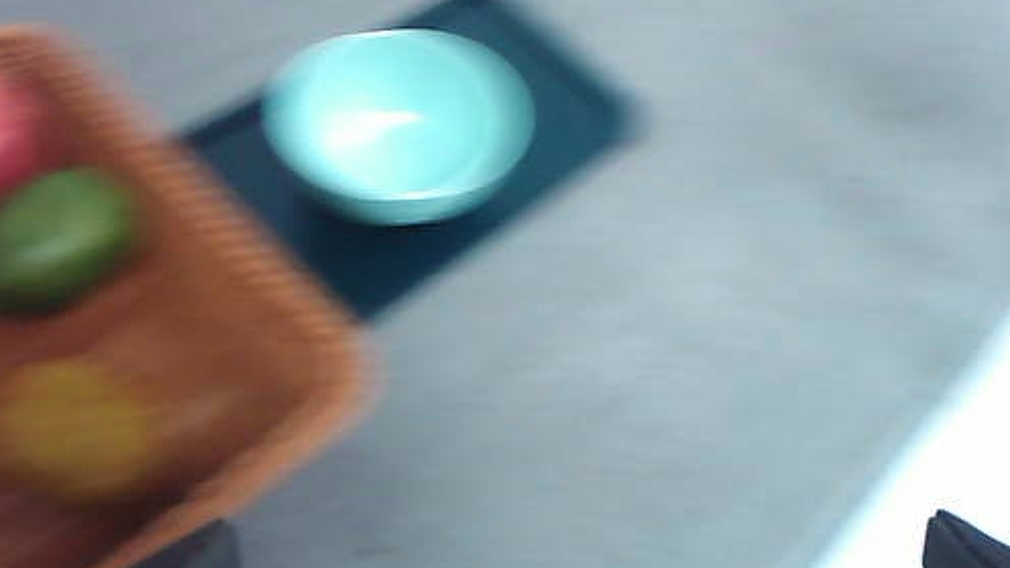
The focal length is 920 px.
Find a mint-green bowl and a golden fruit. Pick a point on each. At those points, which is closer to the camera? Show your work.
Mint-green bowl: pixel (402, 125), depth ≈ 56.3 cm
Golden fruit: pixel (72, 424), depth ≈ 38.5 cm
Comparison: 38.5 < 56.3
Closer: golden fruit
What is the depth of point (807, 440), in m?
0.509
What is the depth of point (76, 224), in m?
0.431
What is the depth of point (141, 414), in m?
0.400
